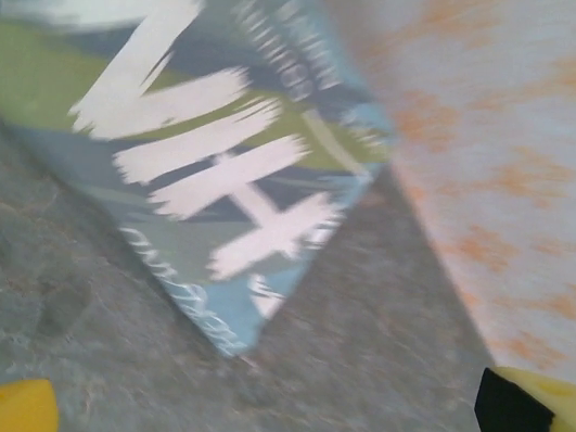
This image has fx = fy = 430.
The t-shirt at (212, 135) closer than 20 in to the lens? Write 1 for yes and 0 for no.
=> 1
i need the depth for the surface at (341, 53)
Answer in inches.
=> 12.8 in or so.
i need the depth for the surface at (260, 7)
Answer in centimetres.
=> The depth is 27.8 cm.
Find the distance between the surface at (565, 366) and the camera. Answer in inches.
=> The camera is 17.7 in from the surface at (565, 366).
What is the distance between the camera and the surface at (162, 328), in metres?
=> Somewhere near 0.256 m.
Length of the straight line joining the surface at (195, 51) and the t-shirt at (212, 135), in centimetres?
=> Just about 4.8 cm.
